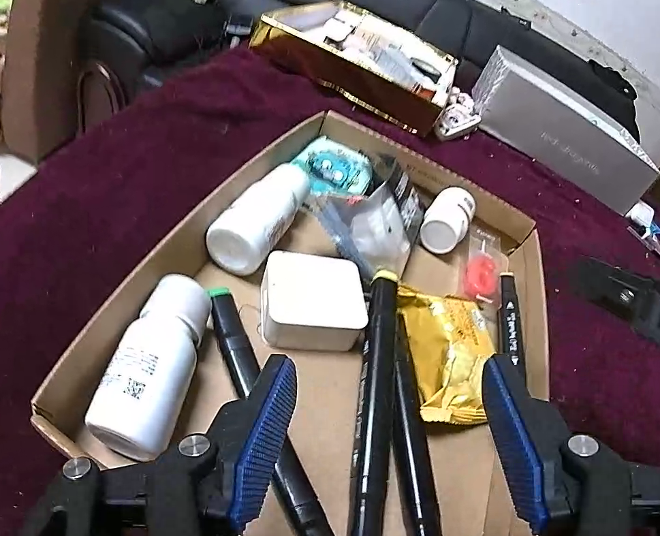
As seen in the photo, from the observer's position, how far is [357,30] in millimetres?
516

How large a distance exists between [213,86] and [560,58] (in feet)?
4.938

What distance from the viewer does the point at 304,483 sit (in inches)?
6.01

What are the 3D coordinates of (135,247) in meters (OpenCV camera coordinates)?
(-0.108, -0.011, 0.214)

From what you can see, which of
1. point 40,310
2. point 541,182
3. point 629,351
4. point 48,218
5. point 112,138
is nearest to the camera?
point 40,310

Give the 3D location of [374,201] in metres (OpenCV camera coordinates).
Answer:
(0.025, -0.038, 0.237)

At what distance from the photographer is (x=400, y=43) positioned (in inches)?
20.86

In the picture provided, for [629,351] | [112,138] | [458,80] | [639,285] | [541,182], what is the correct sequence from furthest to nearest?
[458,80], [541,182], [629,351], [112,138], [639,285]

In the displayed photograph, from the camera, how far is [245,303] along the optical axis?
0.715 ft

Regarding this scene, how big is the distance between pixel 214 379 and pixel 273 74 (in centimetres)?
33.5

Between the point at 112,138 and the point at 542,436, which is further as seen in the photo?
the point at 112,138

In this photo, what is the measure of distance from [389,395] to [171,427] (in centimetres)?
9.7

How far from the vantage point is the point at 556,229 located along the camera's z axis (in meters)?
0.410

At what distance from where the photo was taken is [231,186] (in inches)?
9.00

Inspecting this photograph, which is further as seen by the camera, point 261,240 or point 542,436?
point 261,240

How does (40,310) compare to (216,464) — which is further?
(40,310)

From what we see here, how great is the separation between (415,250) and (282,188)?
4.30 inches

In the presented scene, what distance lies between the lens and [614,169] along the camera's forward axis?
48.4cm

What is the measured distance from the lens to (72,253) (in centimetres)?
19.4

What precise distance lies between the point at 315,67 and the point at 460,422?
0.375m

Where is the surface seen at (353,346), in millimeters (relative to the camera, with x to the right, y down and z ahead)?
(12, 42, 219)

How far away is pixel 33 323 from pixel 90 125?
1305 mm

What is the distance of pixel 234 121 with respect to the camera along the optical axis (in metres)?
0.330
